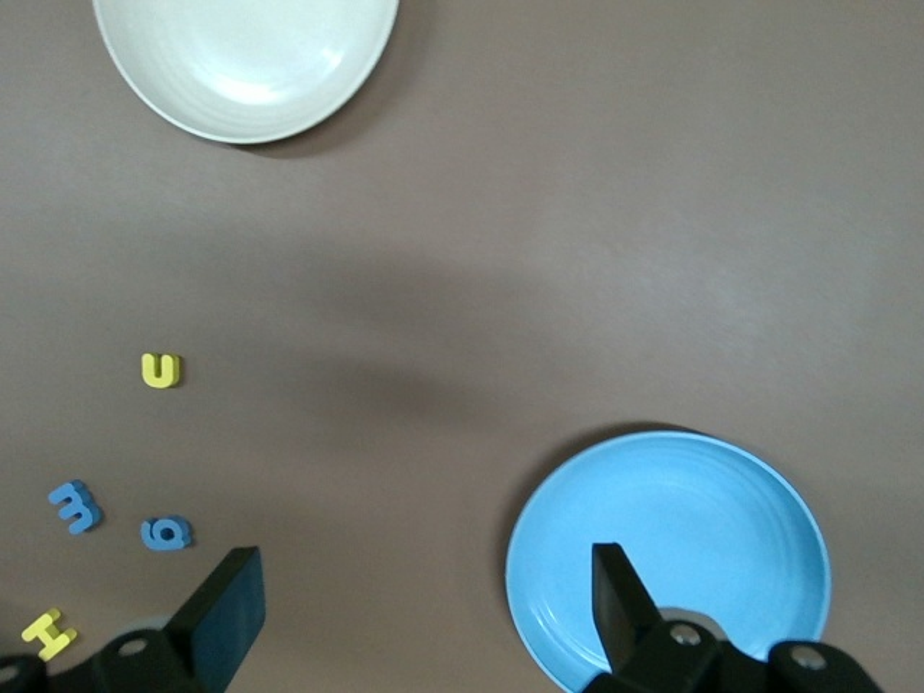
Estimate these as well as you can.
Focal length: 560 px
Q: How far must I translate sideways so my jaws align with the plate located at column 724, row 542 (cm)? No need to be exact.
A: 18 cm right.
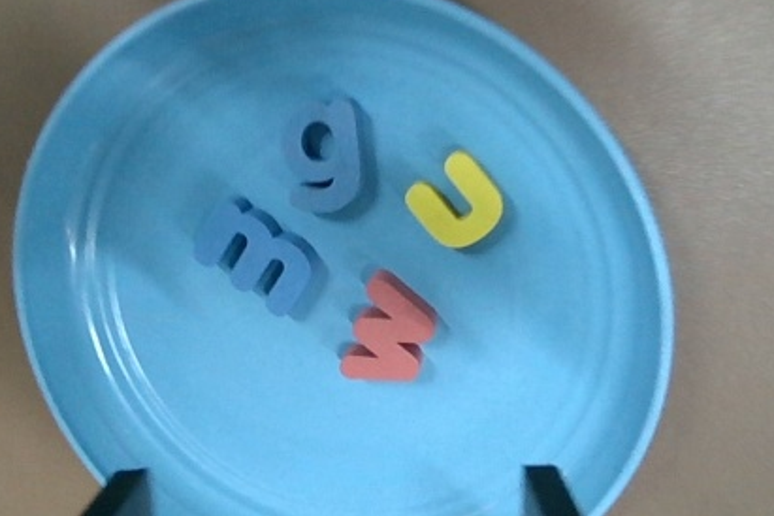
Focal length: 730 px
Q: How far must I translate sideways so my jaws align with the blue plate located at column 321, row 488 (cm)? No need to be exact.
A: 1 cm left.
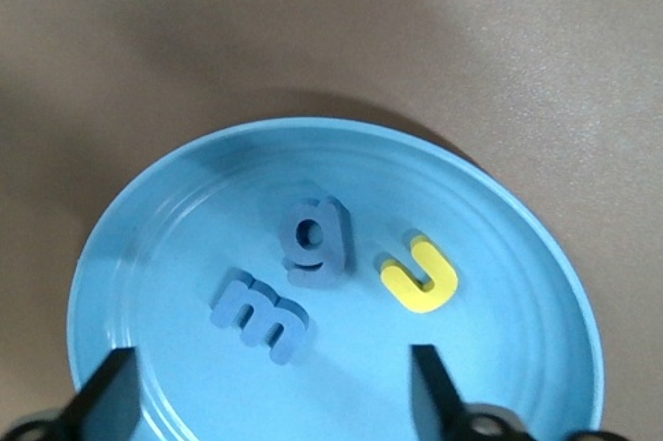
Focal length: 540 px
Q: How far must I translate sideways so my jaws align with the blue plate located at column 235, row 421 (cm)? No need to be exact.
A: 2 cm left.
